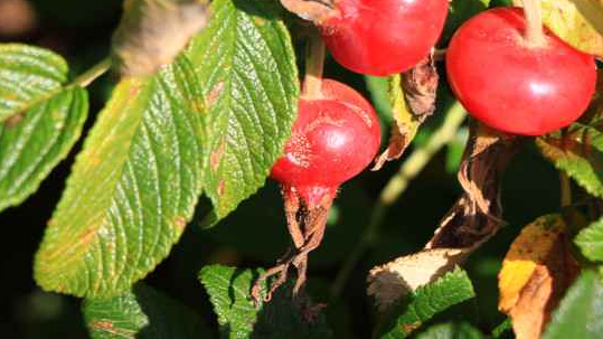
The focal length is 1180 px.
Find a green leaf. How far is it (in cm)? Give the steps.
Location: (129, 188)
Edges: (73, 293), (189, 67)
Size in pixels = √((189 - 73)² + (293 - 67)²) = 254 px
Physical size ≈ 4.0 cm
Depth = focal length × physical size / size in pixels = 1180 × 4.0 / 254 = 18.6 cm
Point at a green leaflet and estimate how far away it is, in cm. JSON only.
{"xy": [245, 93], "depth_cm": 19.7}
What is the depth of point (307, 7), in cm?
18.0
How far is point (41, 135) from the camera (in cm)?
18.4
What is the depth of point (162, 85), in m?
0.188
